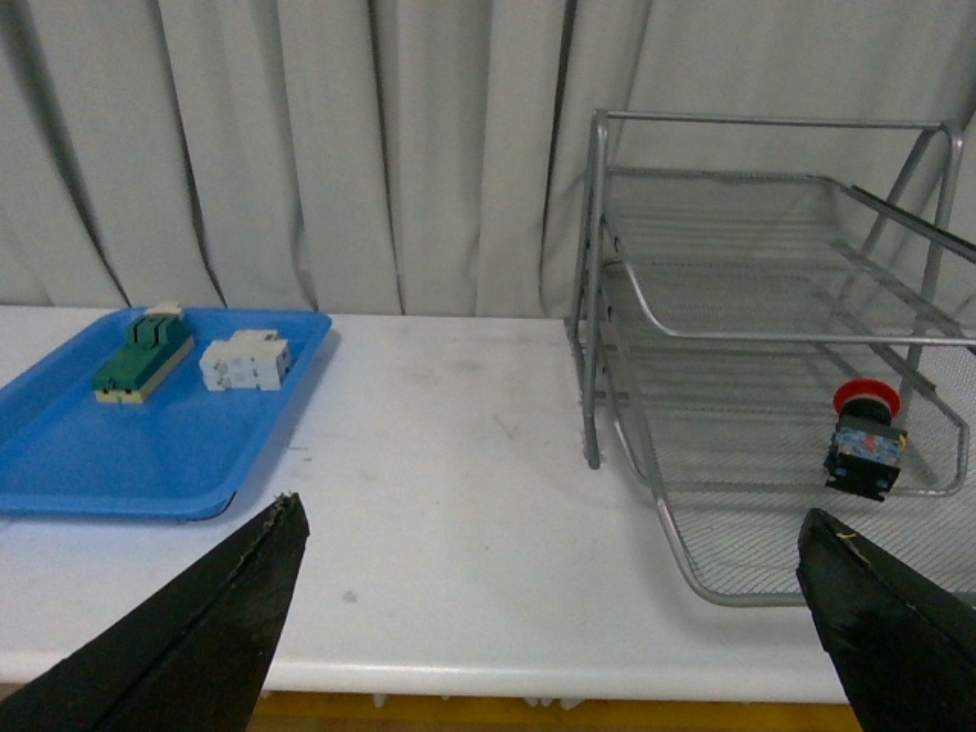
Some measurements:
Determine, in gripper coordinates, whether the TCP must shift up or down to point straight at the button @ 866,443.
down
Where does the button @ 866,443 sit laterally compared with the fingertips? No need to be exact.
0.22 metres right
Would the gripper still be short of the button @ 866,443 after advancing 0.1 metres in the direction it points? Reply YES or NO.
YES
